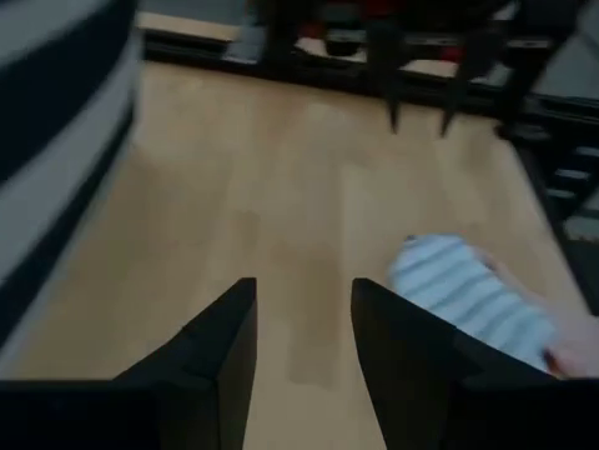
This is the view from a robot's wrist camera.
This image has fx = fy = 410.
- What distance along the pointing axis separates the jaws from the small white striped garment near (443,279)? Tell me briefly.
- Around 23.8 centimeters to go.
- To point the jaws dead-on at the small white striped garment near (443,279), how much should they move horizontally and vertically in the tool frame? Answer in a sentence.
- It's 14.9 centimeters to the right and 11.5 centimeters down.
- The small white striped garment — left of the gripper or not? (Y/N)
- N
